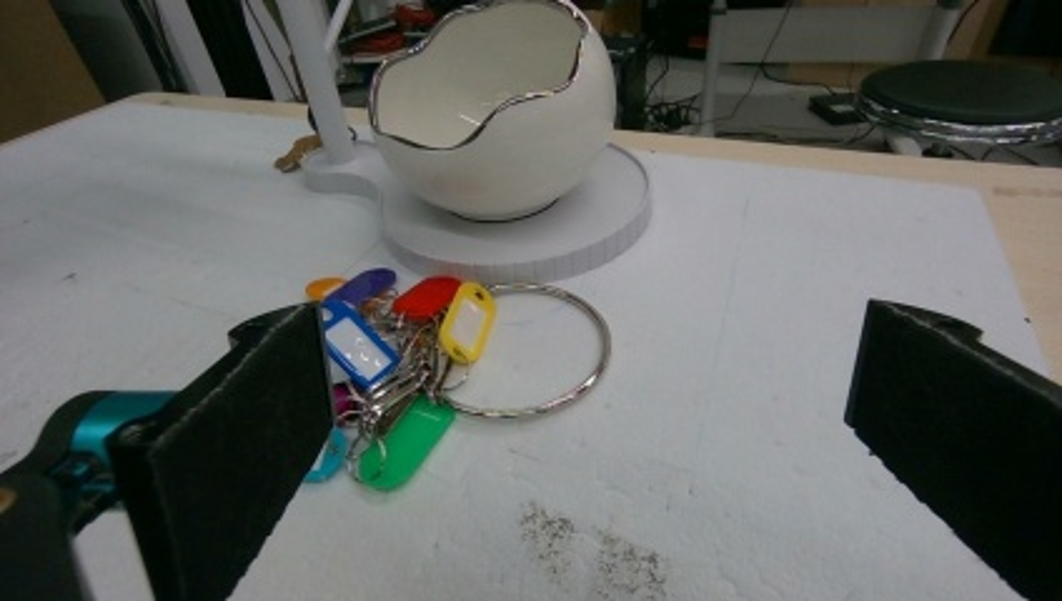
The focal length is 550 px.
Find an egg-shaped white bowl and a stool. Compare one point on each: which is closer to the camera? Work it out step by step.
Egg-shaped white bowl: pixel (489, 138), depth ≈ 24.8 cm
Stool: pixel (935, 101), depth ≈ 88.5 cm
Comparison: 24.8 < 88.5
Closer to the camera: egg-shaped white bowl
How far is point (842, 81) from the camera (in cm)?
208.6
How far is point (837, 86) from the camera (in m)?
2.11
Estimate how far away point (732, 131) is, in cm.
195.5
